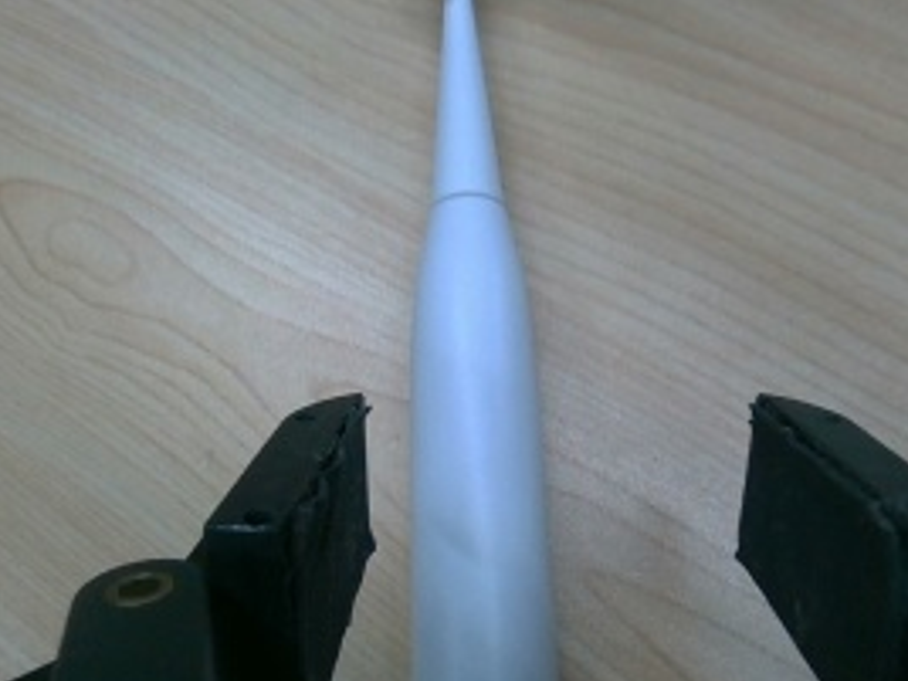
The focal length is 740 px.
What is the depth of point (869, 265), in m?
0.16
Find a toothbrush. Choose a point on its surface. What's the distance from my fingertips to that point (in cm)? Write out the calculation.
Where the fingertips would meet: at (551, 442), depth ≈ 11.2 cm
Toothbrush: at (486, 665), depth ≈ 12.1 cm
Forward = object depth - fingertip depth = 12.1 - 11.2 = 0.9 cm
Right of the fingertips ≈ -1.0 cm
Down from the fingertips ≈ 3.7 cm
Straight-line distance = sqrt(forward^2 + right^2 + down^2) = sqrt(0.9^2 + (-1.0)^2 + 3.7^2) = 3.9 cm
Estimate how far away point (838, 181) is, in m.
0.16
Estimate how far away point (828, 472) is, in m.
0.08
